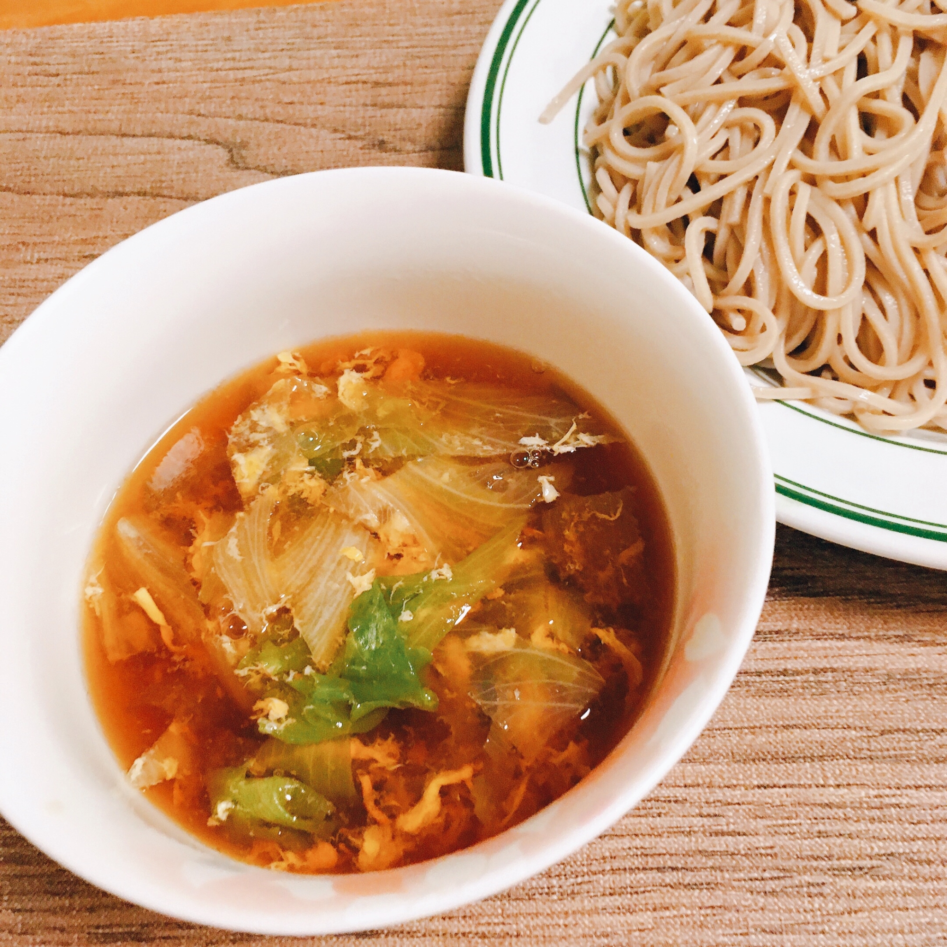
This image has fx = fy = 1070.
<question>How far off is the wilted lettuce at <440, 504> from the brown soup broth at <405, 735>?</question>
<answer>3.9 centimetres</answer>
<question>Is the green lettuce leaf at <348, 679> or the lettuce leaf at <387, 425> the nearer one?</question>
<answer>The green lettuce leaf</answer>
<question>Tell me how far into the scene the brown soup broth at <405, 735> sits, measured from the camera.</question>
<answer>16.6 centimetres</answer>
